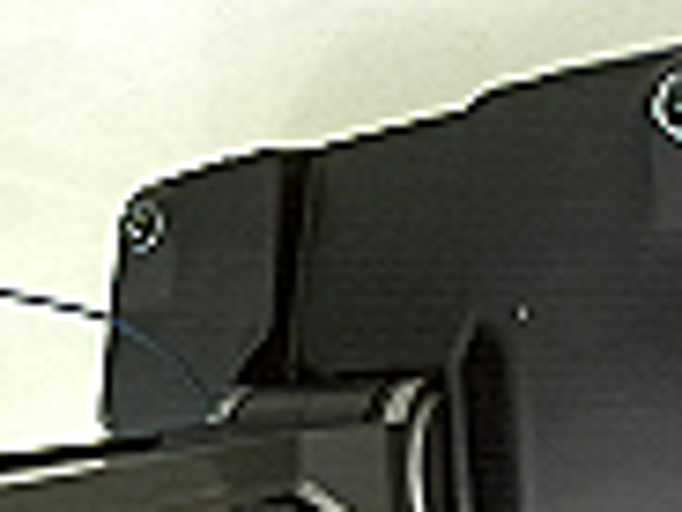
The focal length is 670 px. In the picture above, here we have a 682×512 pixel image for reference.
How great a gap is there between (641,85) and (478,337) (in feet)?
0.703

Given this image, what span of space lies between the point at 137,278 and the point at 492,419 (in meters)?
0.428

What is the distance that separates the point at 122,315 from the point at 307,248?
0.226m

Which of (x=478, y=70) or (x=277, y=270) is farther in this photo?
(x=478, y=70)

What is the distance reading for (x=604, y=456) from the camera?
1.406 feet

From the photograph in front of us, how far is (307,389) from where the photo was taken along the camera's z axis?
1.570 ft

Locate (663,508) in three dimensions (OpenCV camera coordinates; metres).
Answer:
(0.203, 0.159, 0.404)

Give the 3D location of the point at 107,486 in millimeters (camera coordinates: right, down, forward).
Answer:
(-85, 84, 246)

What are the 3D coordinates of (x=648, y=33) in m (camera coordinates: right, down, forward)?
(0.345, -0.250, 0.746)

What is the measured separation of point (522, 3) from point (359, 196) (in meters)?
0.378

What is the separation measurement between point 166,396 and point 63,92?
0.842m

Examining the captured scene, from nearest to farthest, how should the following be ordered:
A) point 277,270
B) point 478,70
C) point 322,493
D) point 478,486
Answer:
point 322,493 < point 478,486 < point 277,270 < point 478,70

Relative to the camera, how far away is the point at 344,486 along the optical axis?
381 mm

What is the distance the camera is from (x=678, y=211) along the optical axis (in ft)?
1.459

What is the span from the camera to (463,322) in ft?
1.614

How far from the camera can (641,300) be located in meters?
0.443

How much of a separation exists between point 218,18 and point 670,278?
0.875m

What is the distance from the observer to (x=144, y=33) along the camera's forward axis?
1.190 meters

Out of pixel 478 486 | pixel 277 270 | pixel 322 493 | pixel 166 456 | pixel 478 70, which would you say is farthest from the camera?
pixel 478 70

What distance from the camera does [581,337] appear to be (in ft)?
1.491

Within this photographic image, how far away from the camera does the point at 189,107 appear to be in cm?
110.9

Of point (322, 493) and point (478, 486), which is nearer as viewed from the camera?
point (322, 493)
